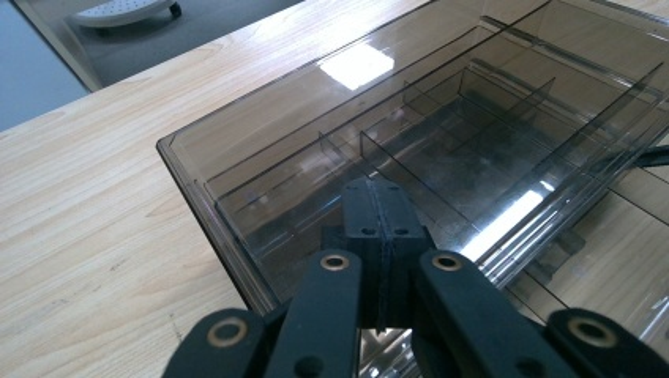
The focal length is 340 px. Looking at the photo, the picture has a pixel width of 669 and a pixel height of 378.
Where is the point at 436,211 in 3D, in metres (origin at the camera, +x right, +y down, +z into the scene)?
(0.066, 0.015, 0.224)

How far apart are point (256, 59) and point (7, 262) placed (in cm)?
26.0

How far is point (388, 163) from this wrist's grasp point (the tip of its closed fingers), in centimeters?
14.0

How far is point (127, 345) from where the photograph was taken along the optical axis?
0.198m

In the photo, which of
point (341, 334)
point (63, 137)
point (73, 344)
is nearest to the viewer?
point (341, 334)

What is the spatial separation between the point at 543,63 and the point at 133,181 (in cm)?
30.8

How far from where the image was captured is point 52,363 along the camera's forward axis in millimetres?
196

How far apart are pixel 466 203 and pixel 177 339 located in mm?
196

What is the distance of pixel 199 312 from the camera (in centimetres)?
20.6

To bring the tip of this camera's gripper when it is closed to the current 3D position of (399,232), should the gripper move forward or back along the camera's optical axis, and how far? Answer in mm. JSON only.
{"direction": "back", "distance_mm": 29}

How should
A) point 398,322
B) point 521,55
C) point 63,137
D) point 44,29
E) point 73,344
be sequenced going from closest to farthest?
point 398,322
point 73,344
point 521,55
point 63,137
point 44,29

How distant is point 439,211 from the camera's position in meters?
0.224

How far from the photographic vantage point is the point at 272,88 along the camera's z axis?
16.9 cm

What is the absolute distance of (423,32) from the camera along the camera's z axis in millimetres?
213

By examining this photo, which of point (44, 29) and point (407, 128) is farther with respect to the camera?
point (44, 29)

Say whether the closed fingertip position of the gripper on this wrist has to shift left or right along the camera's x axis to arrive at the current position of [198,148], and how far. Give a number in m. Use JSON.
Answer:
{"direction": "left", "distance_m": 0.074}

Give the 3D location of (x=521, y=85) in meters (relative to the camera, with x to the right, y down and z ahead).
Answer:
(0.134, -0.074, 0.244)

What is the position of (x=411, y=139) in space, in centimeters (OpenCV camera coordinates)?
(5.7, -3.7, 25.7)

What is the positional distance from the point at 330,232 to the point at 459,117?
0.687 ft

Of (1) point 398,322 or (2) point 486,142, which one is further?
(2) point 486,142

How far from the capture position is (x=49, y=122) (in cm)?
31.7

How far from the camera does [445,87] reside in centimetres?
27.0

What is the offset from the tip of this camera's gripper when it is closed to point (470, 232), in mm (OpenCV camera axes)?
(75, 20, 100)

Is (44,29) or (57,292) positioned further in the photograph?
(44,29)

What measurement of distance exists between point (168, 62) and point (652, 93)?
39.5 centimetres

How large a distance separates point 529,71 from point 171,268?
275 mm

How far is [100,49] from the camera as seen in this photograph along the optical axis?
1.418 metres
